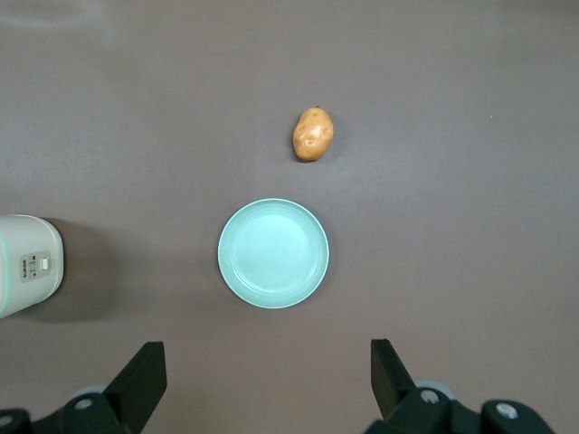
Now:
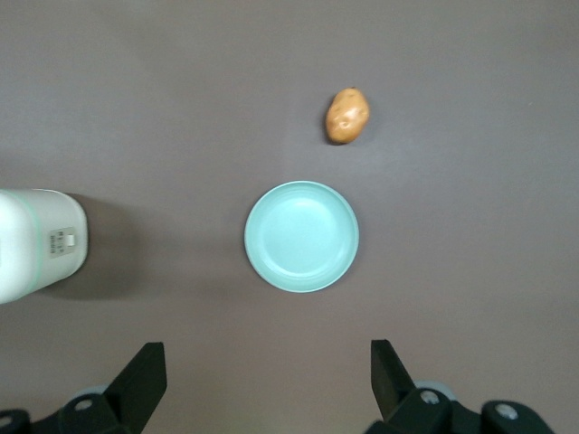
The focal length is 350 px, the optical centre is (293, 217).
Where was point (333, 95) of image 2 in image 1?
[299, 114]
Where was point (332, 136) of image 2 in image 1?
[299, 153]
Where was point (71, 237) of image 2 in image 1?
[44, 260]
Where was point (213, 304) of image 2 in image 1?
[189, 323]
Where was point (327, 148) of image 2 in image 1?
[296, 166]
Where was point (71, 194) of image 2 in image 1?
[46, 219]
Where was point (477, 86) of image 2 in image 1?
[439, 101]
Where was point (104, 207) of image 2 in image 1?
[80, 230]
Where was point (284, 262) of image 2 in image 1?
[258, 279]
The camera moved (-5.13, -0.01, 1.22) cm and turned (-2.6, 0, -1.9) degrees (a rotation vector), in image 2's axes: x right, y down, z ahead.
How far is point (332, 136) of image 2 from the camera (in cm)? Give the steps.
Match in image 1: (299, 153)
Lens distortion: small
Without the rotation = (299, 153) rotated by (2.6, 0, 1.9) degrees = (301, 137)
Disparity in x = 301 - 332 = -31 px
Pixels from centre = 301 - 293 = 8 px
Depth = (focal length × move right - pixels from centre × move ahead) / disparity = (350 × (-5.13) - 8 × 1.22) / (-31) = (-1795.5 - 9.76) / (-31) = -1805.26 / (-31) = 58.2 cm
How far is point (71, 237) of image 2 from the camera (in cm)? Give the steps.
Match in image 1: (44, 260)
Lens distortion: small
Without the rotation = (44, 260) rotated by (2.6, 0, 1.9) degrees = (44, 236)
Disparity in x = 44 - 71 = -27 px
Pixels from centre = 44 - 293 = -249 px
Depth = (focal length × move right - pixels from centre × move ahead) / disparity = (350 × (-5.13) - (-249) × 1.22) / (-27) = (-1795.5 - (-303.78)) / (-27) = -1491.72 / (-27) = 55.2 cm
